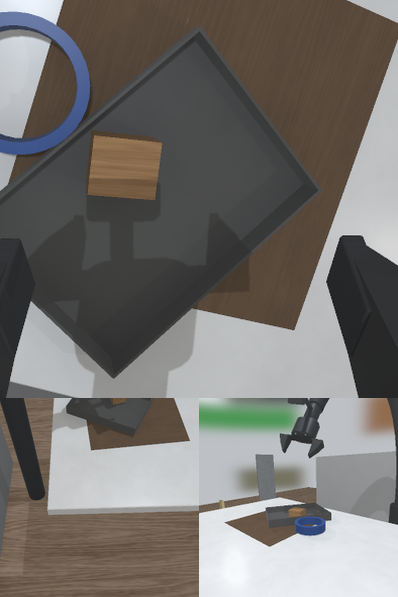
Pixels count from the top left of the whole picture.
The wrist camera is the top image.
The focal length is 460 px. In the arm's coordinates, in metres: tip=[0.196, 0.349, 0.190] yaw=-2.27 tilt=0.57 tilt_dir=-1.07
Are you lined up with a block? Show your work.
Block: at (123, 164)
Going straight down, the gripper lands at: (116, 159)
Error right in the picture: about 0.005 m
Error up in the picture: about -0.004 m
Picture right, in the arm's axes = (cos(yaw), sin(yaw)) = (cos(-2.27), sin(-2.27)) = (-0.644, -0.765)
Picture up, in the arm's axes = (-sin(yaw), cos(yaw)) = (0.765, -0.644)
Move = error right * picture right + error up * picture up = 0.005 * (-0.644, -0.765) + (-0.004) * (0.765, -0.644) = (-0.006, -0.001) m
New position = tip + move = (0.196, 0.349) + (-0.006, -0.001) = (0.190, 0.348) m
Distance to move = sqrt((-0.006)^2 + (-0.001)^2) = 0.006 m
Lined up (within 0.02 m)? 0.006 < 0.02, so yes
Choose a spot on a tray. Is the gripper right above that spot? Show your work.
Tray: at (168, 240)
Going straight down, the gripper lands at: (116, 159)
Error right in the picture: about 0.043 m
Error up in the picture: about -0.073 m
Picture right, in the arm's axes = (cos(yaw), sin(yaw)) = (cos(-2.27), sin(-2.27)) = (-0.644, -0.765)
Picture up, in the arm's axes = (-sin(yaw), cos(yaw)) = (0.765, -0.644)
Move = error right * picture right + error up * picture up = 0.043 * (-0.644, -0.765) + (-0.073) * (0.765, -0.644) = (-0.084, 0.014) m
New position = tip + move = (0.196, 0.349) + (-0.084, 0.014) = (0.112, 0.363) m
Distance to move = sqrt((-0.084)^2 + 0.014^2) = 0.085 m
Lined up (within 0.02 m)? 0.085 >= 0.02, so no
